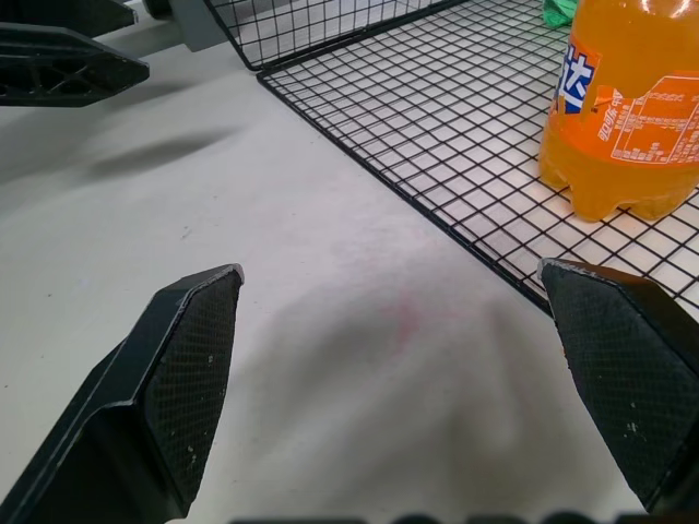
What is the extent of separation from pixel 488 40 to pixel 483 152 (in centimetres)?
13.4

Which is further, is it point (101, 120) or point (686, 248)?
point (101, 120)

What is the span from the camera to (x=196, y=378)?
0.075 metres

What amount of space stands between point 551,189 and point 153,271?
0.180 meters

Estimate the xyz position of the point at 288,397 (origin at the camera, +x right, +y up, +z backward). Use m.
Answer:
(-0.018, -0.044, -0.137)

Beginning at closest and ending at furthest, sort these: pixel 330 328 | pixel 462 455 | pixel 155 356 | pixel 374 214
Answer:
1. pixel 155 356
2. pixel 462 455
3. pixel 330 328
4. pixel 374 214

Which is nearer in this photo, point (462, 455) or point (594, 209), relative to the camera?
point (462, 455)

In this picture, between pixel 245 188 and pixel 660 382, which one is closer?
pixel 660 382

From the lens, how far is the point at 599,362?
0.080m

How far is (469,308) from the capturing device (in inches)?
6.16

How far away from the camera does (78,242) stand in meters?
0.195

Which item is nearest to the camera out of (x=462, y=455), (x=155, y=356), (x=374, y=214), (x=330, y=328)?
(x=155, y=356)

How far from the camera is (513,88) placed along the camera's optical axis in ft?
0.846

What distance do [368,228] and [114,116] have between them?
0.193 m

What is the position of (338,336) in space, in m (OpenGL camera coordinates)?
(-0.002, -0.027, -0.152)

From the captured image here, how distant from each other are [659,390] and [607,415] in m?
0.016

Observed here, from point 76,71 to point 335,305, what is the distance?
138 mm

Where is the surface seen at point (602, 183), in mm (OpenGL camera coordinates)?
(103, 31, -170)

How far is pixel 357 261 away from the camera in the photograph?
175 millimetres

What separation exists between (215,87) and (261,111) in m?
0.050

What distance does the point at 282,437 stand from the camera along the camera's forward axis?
129 millimetres

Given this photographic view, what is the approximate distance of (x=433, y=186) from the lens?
0.669ft

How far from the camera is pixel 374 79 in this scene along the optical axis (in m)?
0.282
